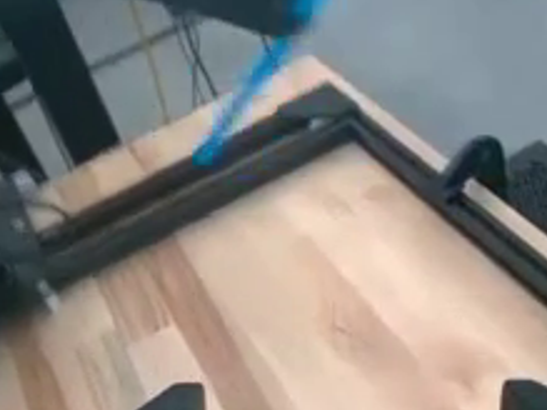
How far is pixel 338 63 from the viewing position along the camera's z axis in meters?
2.633

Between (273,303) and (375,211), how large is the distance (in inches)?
4.84

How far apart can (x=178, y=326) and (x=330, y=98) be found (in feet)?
0.931

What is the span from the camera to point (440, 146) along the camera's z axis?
7.101 feet

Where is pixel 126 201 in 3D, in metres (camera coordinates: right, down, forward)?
(-0.138, -0.002, 0.762)

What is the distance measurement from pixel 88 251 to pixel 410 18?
7.253 feet

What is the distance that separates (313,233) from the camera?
681mm

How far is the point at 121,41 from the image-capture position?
2.878 metres

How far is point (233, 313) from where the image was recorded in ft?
2.082

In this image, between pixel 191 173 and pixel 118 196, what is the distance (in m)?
0.071

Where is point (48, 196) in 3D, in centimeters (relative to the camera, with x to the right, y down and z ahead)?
(-22.9, -0.8, 82.8)

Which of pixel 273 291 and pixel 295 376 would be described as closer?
pixel 295 376

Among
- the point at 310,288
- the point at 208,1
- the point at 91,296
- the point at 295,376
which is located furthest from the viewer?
the point at 91,296

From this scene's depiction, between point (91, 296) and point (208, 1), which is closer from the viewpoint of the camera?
point (208, 1)

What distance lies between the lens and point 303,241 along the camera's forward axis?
678 mm

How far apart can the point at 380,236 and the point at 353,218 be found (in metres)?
0.035

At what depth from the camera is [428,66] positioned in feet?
8.130

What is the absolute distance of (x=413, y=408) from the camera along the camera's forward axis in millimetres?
520

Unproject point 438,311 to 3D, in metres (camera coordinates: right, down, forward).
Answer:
(0.119, 0.077, 0.580)

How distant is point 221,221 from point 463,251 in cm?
22.3

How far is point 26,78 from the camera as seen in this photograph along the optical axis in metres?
1.046

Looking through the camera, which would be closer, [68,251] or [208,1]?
[208,1]

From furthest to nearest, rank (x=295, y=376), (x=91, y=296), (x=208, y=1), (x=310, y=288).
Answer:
(x=91, y=296) → (x=310, y=288) → (x=295, y=376) → (x=208, y=1)
